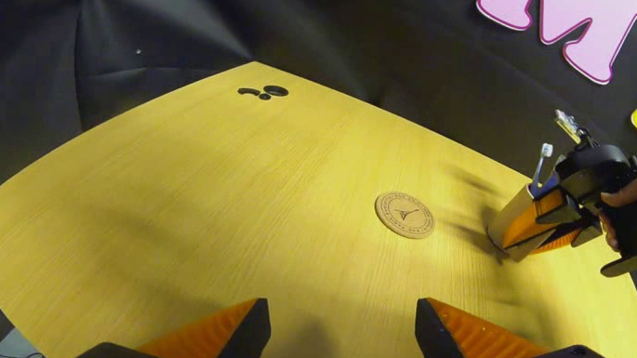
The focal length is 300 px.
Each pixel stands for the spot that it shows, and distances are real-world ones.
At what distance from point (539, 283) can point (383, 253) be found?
0.25 meters

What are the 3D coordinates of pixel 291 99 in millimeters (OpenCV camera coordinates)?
(-56, -182, 579)

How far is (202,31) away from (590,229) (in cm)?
85.1

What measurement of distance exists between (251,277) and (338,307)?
83 mm

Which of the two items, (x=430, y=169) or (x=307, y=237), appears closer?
(x=307, y=237)

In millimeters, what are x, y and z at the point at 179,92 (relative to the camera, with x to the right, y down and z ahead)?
(-256, -175, 478)

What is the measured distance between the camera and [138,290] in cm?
20.0

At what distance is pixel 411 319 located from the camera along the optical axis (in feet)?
0.81

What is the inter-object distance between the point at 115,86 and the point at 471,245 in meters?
0.84

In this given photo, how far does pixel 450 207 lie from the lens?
429 millimetres

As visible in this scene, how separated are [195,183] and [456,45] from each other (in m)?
0.55

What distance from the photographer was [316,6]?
53.7 centimetres

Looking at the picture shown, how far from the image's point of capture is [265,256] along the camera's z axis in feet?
0.89

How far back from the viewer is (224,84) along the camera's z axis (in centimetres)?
55.3

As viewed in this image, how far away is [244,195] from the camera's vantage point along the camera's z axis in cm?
32.9

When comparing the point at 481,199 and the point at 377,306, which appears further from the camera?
the point at 481,199

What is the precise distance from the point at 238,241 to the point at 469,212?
1.169ft

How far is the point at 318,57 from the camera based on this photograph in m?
0.63

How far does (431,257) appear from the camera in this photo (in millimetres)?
328

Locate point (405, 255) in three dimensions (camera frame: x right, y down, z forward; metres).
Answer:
(0.099, 0.100, 0.320)

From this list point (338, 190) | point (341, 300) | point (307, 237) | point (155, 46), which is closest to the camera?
point (341, 300)

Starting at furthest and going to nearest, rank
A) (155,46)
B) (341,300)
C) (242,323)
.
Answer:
(155,46), (341,300), (242,323)

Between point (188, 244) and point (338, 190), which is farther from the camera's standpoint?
point (338, 190)
